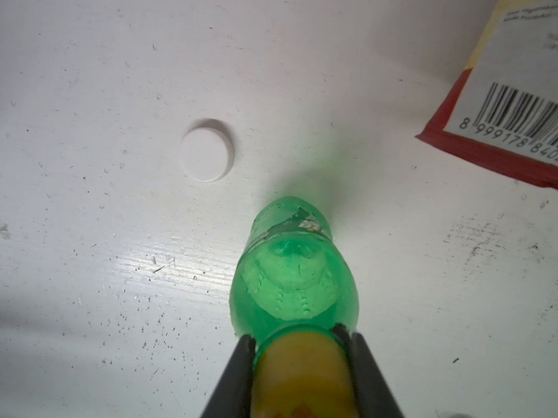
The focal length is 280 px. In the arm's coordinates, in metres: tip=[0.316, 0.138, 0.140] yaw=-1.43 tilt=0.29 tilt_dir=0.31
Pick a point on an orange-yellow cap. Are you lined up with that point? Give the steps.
Orange-yellow cap: at (304, 407)
Spot straight below the gripper: (302, 349)
Gap right in the image ≈ 0.002 m
Gap up in the image ≈ 0.006 m (as if seen from straight overhead; perspective puts the point's pixel below the landing spot)
Image right, in the arm's axes = (cos(yaw), sin(yaw)) = (cos(-1.43), sin(-1.43)) = (0.140, -0.990)
Image up, in the arm's axes = (-sin(yaw), cos(yaw)) = (0.990, 0.140)
Move = gap right × image right + gap up × image up = 0.002 × (0.140, -0.990) + 0.006 × (0.990, 0.140) = (0.006, -0.001) m
Goal = tip + move = (0.316, 0.138) + (0.006, -0.001) = (0.322, 0.137) m
Distance to move = √(0.006² + (-0.001)²) = 0.006 m
Lined up (within 0.02 m)? 0.006 < 0.02, so yes
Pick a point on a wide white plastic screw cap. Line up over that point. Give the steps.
Wide white plastic screw cap: at (206, 146)
Spot straight below the gripper: (302, 349)
Gap right in the image ≈ -0.080 m
Gap up in the image ≈ 0.062 m
Image right, in the arm's axes = (cos(yaw), sin(yaw)) = (cos(-1.43), sin(-1.43)) = (0.140, -0.990)
Image up, in the arm's axes = (-sin(yaw), cos(yaw)) = (0.990, 0.140)
Move = gap right × image right + gap up × image up = -0.080 × (0.140, -0.990) + 0.062 × (0.990, 0.140) = (0.050, 0.088) m
Goal = tip + move = (0.316, 0.138) + (0.050, 0.088) = (0.366, 0.226) m
Distance to move = √(0.050² + 0.088²) = 0.101 m
Already lined up (within 0.02 m)? 0.101 ≥ 0.02, so no
